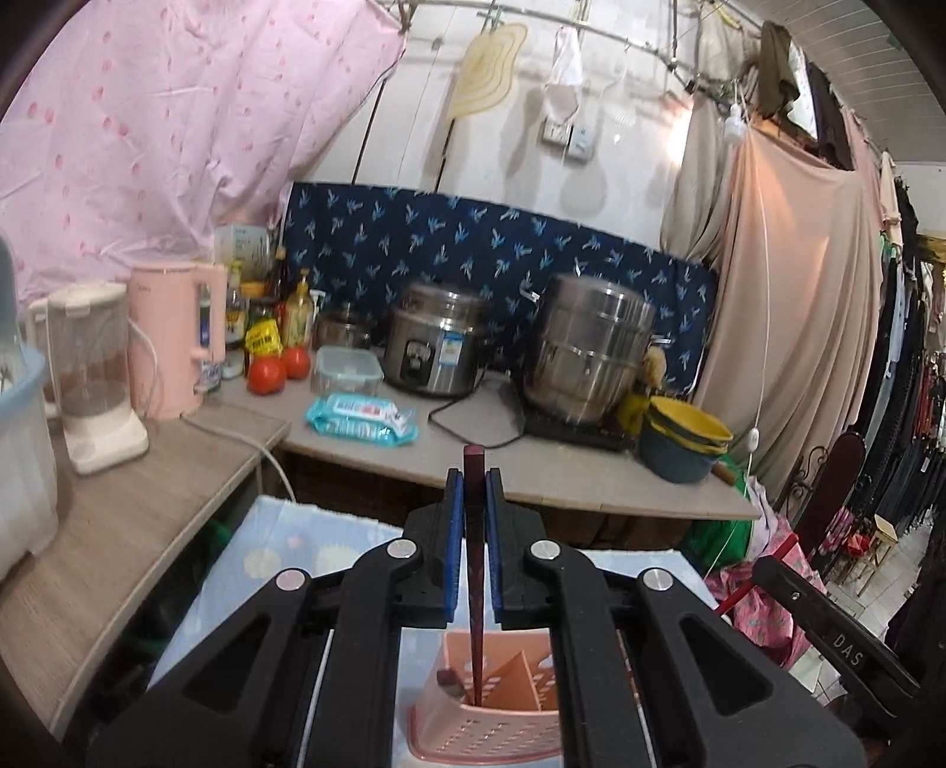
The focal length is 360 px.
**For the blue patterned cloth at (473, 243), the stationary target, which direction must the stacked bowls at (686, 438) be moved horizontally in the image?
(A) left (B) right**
(A)

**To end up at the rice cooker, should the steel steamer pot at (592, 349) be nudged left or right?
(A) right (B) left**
(B)

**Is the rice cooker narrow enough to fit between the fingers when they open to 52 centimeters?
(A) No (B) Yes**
(B)

